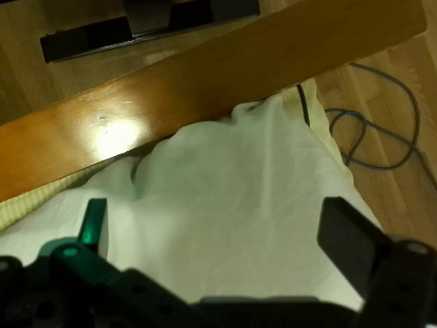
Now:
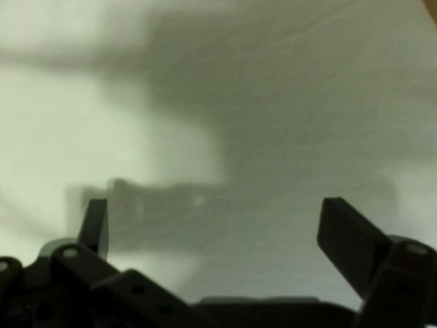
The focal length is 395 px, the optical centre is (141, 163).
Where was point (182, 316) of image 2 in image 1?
on the gripper
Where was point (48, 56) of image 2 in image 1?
hidden
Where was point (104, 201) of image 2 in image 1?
on the gripper
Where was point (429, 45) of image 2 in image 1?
hidden
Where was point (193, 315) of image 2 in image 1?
on the gripper
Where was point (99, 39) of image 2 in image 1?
hidden
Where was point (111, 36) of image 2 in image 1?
hidden
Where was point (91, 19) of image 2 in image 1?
hidden
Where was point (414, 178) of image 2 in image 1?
out of view
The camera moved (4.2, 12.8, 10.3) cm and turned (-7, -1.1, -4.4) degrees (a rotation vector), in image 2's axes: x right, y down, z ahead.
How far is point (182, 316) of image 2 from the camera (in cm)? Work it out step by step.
In image 1: it moves with the camera, so can't triangulate
Depth by eye ≈ 8.2 cm
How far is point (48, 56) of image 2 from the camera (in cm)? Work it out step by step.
In image 1: hidden, so can't triangulate
Depth by eye ≈ 20.0 cm
